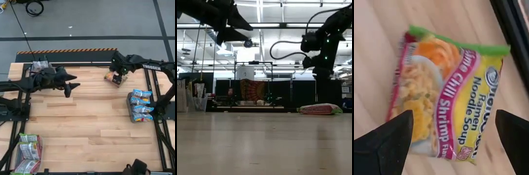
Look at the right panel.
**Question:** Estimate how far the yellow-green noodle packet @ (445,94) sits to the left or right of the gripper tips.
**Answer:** 0.7 cm left

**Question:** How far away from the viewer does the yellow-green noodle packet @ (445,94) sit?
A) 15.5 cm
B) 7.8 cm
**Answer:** A

